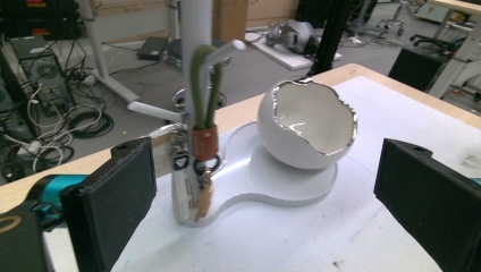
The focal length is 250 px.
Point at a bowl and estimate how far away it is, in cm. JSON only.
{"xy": [306, 121], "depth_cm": 39.1}
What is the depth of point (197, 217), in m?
0.266
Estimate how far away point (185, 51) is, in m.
0.173
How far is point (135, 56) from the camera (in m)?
2.089
